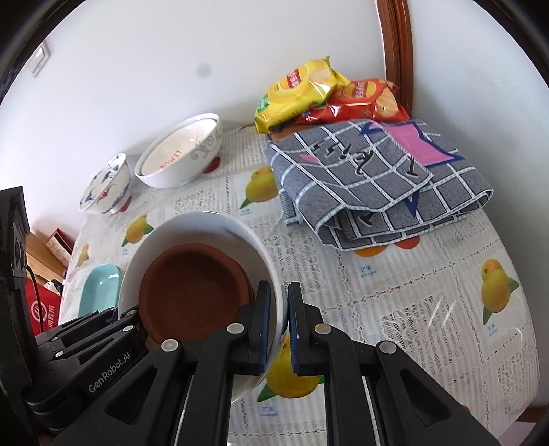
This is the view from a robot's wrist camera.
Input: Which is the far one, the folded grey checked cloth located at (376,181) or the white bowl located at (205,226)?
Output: From the camera's viewpoint, the farther of the folded grey checked cloth located at (376,181) and the white bowl located at (205,226) is the folded grey checked cloth.
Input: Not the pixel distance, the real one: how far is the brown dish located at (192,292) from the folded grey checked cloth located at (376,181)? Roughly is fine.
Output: The distance separating the brown dish located at (192,292) and the folded grey checked cloth located at (376,181) is roughly 0.22 m.
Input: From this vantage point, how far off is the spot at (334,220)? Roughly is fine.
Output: The depth of the spot at (334,220) is 0.22 m.
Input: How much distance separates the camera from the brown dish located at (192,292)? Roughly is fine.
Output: From the viewpoint of this photo, the brown dish located at (192,292) is 0.13 m away.
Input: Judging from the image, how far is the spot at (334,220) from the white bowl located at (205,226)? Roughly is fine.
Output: The Euclidean distance from the spot at (334,220) to the white bowl located at (205,226) measures 0.14 m.
